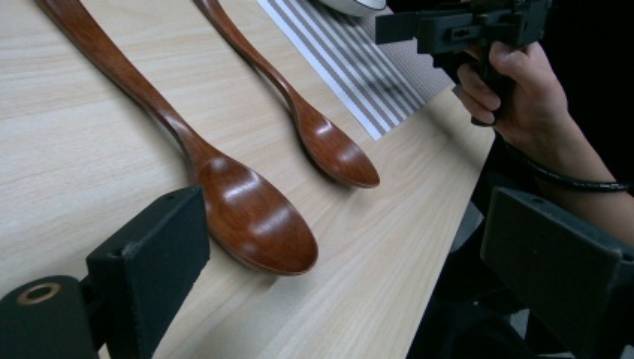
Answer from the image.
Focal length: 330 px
Find the distance between the spot at pixel [531, 259] and the camera.
(1) 0.040 m (2) 0.153 m (3) 0.078 m (4) 0.020 m
(3)
Find the distance between the spot at pixel [476, 93] and the camera.
(1) 0.199 m (2) 0.697 m (3) 0.459 m (4) 0.303 m
(4)
Find the distance between the spot at pixel [405, 132] and the camera.
(1) 0.456 m (2) 0.306 m
(2)
Find the distance between the spot at pixel [208, 198] and the camera.
(1) 0.084 m (2) 0.138 m
(2)
